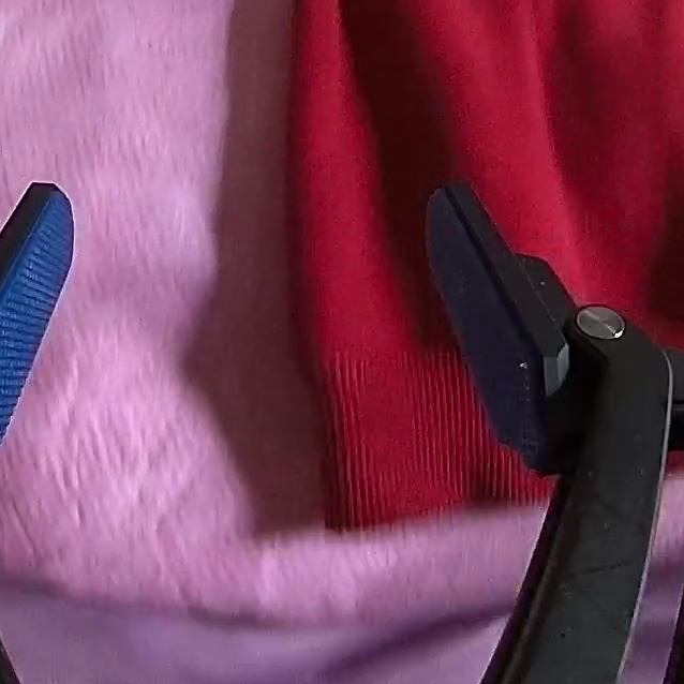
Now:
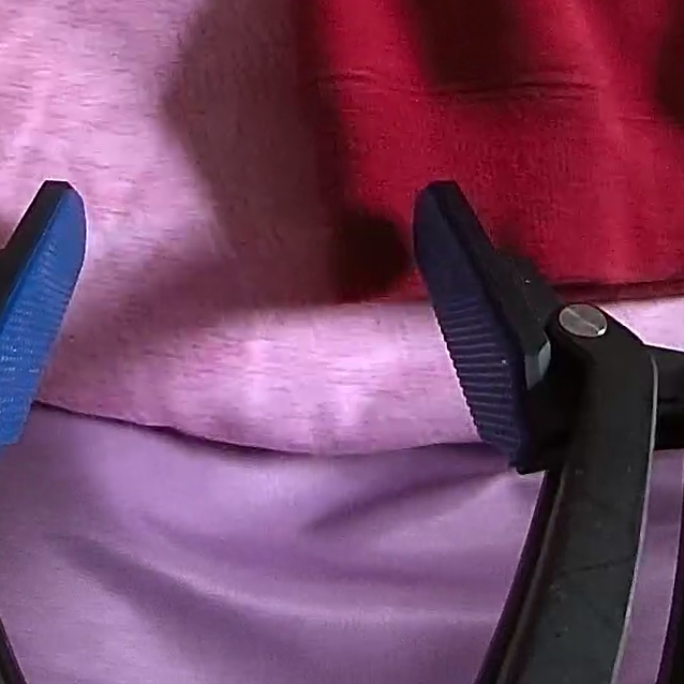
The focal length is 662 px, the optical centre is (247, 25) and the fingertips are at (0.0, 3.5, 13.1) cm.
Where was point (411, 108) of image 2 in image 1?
[401, 382]
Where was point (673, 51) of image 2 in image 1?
[665, 270]
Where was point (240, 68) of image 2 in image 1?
[246, 337]
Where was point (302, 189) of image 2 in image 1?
[304, 443]
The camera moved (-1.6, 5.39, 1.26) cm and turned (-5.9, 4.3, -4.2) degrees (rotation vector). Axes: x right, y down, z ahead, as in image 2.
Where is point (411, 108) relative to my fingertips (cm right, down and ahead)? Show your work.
Same point in image 1: (401, 382)
Lens distortion: too large to triangulate
Depth ≈ 13.7 cm
Right of the camera = (x − centre x) × depth / focal length = (411 − 247) × 13.7 / 662 = 3.4 cm
Down from the camera = (y − centre y) × depth / focal length = (108 − 25) × 13.7 / 662 = 1.7 cm
Offset = (right, down, depth) − fingertips = (3.4, 1.7, 13.7) − (0.0, 3.5, 13.1) = (3.4, -1.8, 0.6) cm
If I closed now, would that point be between the fingertips? maybe
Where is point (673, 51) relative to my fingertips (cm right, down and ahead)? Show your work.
Same point in image 1: (665, 270)
Lens distortion: too large to triangulate
Depth ≈ 16.6 cm
Right of the camera ≈ 12.6 cm
Down from the camera ≈ 0.8 cm
Offset = (right, down, depth) − fingertips = (12.6, 0.8, 16.6) − (0.0, 3.5, 13.1) = (12.6, -2.7, 3.5) cm
If I closed now, would that point be between the fingertips? no
